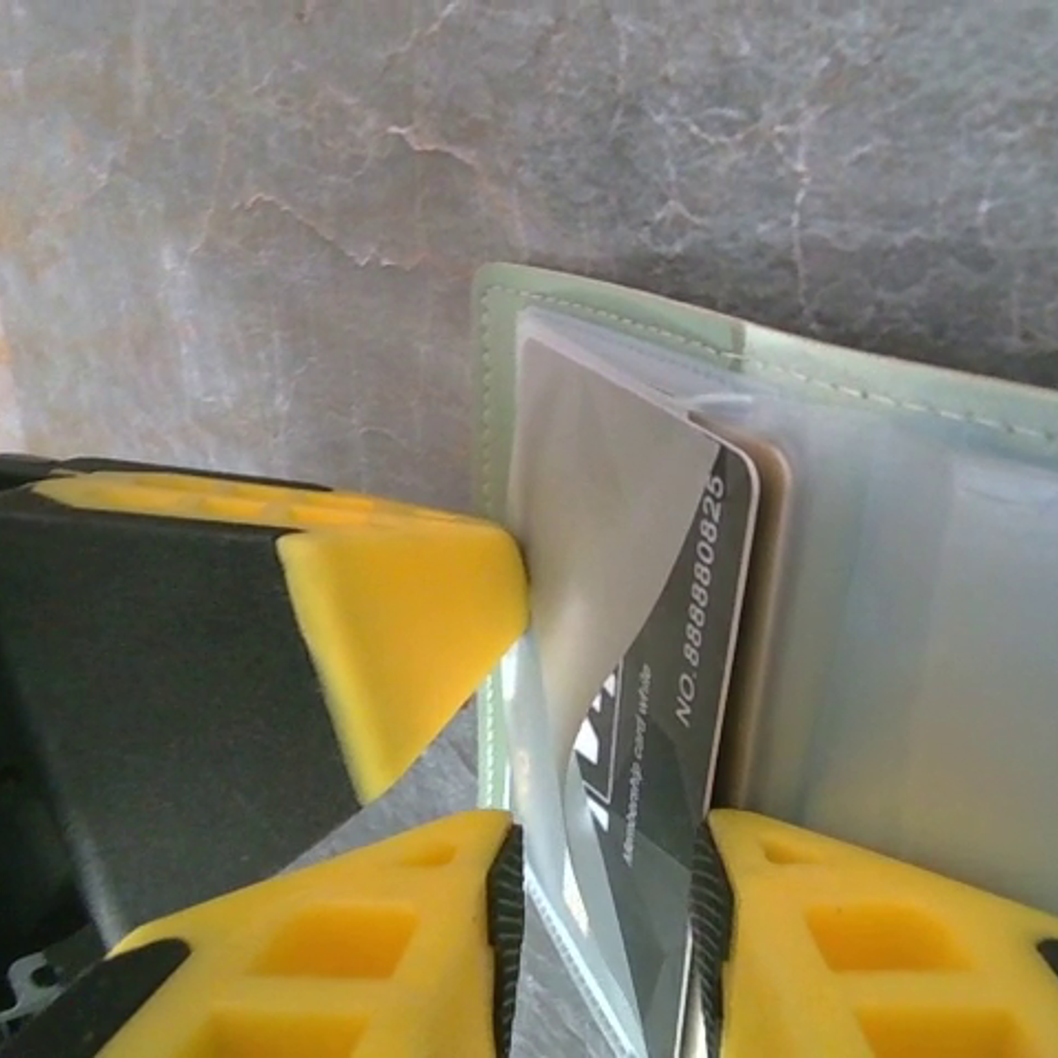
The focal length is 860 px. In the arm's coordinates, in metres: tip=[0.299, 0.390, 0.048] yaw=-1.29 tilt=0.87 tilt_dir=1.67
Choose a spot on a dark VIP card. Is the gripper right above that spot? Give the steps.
Dark VIP card: at (649, 737)
Going straight down, the gripper lands at: (694, 797)
Gap right in the picture ≈ -0.008 m
Gap up in the picture ≈ 0.004 m
Picture right, in the arm's axes = (cos(yaw), sin(yaw)) = (cos(-1.29), sin(-1.29)) = (0.277, -0.961)
Picture up, in the arm's axes = (-sin(yaw), cos(yaw)) = (0.961, 0.277)
Move = gap right × picture right + gap up × picture up = -0.008 × (0.277, -0.961) + 0.004 × (0.961, 0.277) = (0.002, 0.009) m
New position = tip + move = (0.299, 0.390) + (0.002, 0.009) = (0.301, 0.399) m
Length of the move = √(0.002² + 0.009²) = 0.009 m
Lined up (within 0.02 m)? 0.009 < 0.02, so yes
